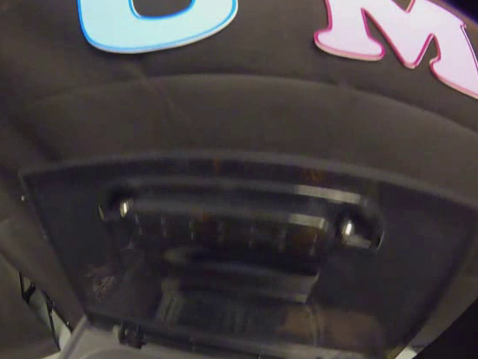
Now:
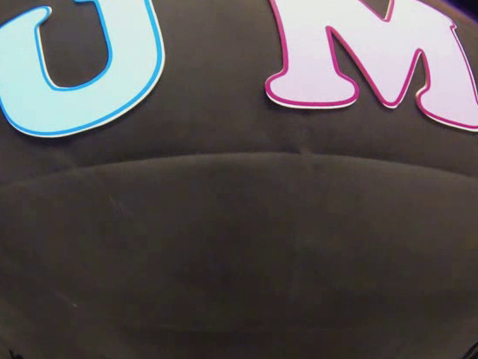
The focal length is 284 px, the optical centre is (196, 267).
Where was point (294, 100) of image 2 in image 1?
[336, 48]
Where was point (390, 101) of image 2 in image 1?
[409, 63]
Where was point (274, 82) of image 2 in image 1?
[320, 35]
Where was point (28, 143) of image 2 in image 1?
[101, 57]
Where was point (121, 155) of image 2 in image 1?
[189, 70]
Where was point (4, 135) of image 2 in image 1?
[78, 52]
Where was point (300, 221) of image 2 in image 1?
[335, 141]
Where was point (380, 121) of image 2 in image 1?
[402, 75]
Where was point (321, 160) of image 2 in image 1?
[355, 94]
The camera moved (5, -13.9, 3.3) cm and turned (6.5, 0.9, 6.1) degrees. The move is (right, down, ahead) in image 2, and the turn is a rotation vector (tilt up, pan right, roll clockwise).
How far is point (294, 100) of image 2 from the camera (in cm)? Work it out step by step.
Match in image 1: (336, 48)
Lens distortion: too large to triangulate
Depth by eye ≈ 26.7 cm
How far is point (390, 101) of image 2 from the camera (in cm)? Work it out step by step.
Match in image 1: (409, 63)
Lens distortion: too large to triangulate
Depth by eye ≈ 23.0 cm
